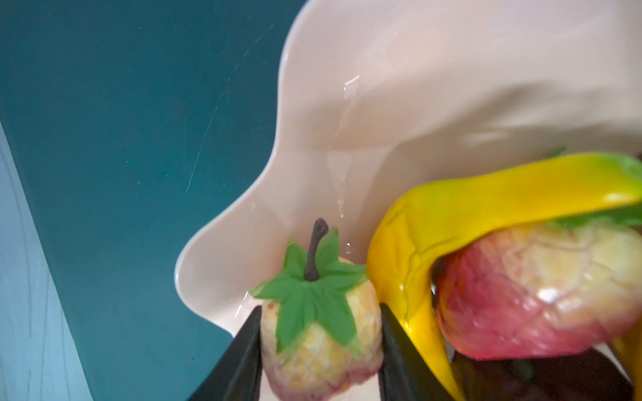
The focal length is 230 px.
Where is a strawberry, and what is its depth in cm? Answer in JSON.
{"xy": [322, 353], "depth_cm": 7.0}
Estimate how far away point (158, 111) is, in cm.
16.3
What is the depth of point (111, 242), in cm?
21.9
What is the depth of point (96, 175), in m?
0.203
